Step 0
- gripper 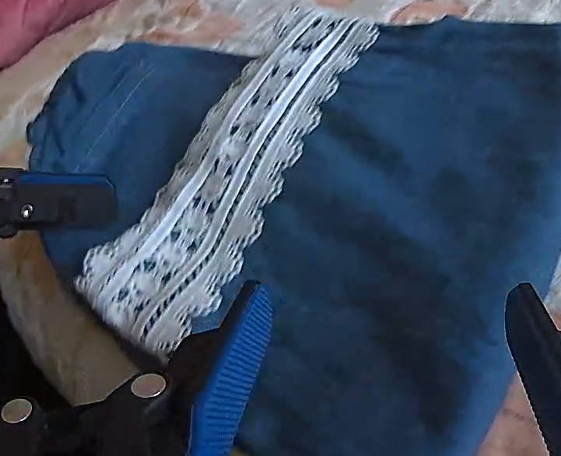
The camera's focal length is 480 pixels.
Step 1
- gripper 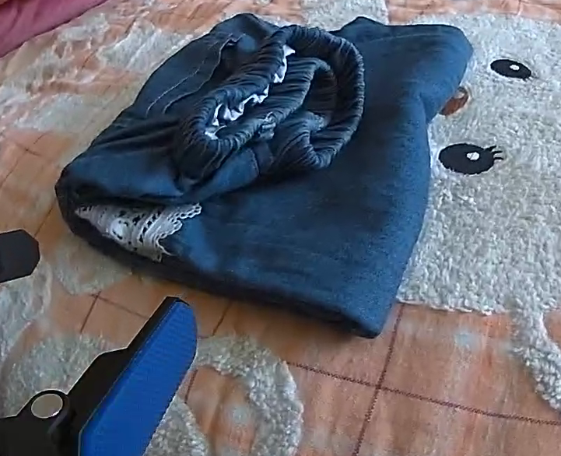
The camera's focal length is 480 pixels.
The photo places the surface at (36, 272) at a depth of 277 millimetres.
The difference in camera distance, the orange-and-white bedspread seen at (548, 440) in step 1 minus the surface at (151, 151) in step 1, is -89 millimetres.
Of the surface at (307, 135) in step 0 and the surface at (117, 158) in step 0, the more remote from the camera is the surface at (117, 158) in step 0.
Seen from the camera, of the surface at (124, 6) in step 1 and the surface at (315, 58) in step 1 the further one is the surface at (124, 6) in step 1.
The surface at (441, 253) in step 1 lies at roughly 210 millimetres from the camera.
